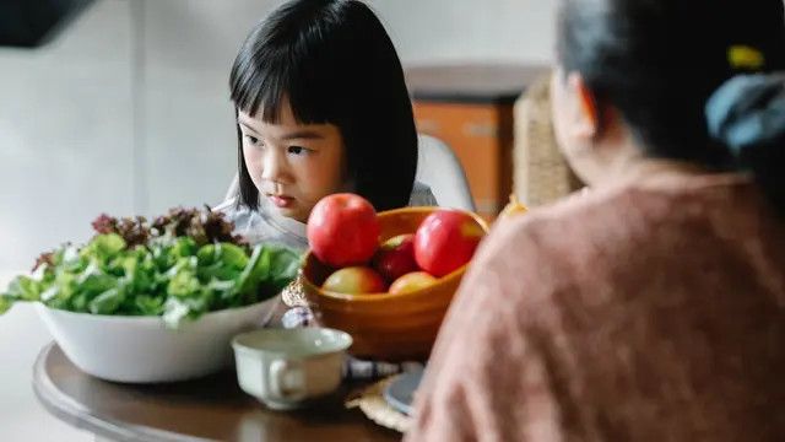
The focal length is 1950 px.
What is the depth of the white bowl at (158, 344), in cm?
179.5
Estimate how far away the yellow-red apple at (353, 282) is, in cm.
189.9
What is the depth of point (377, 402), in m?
1.751
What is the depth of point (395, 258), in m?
1.928
